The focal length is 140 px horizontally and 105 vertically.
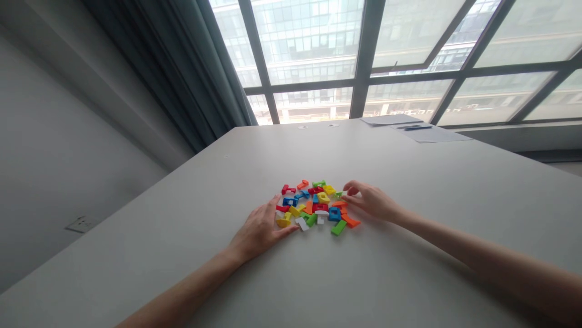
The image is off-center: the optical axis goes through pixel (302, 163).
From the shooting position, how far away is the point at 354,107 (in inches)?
51.45

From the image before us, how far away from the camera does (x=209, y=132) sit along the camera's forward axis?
47.99 inches

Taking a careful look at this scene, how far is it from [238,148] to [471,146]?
98.9 centimetres

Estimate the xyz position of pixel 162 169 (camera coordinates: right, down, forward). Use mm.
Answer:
(-1302, 68, 1321)

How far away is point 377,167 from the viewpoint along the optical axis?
57.8 centimetres

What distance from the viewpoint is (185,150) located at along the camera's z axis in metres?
1.255

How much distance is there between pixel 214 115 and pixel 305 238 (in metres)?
1.320

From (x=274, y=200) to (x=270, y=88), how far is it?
1328mm

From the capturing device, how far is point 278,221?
30.8 centimetres

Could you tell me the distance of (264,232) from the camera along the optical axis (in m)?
0.257

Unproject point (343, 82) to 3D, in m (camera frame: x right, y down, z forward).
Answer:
(0.355, -0.931, 1.224)

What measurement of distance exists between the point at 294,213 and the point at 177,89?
1392 mm

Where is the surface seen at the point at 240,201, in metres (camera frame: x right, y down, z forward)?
(-0.285, 0.233, 0.652)

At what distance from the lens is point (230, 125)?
125.1 centimetres

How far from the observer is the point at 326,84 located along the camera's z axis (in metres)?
1.282

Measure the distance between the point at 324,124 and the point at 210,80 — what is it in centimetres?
89.8

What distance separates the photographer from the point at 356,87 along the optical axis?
1185 millimetres

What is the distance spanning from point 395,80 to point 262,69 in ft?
3.508
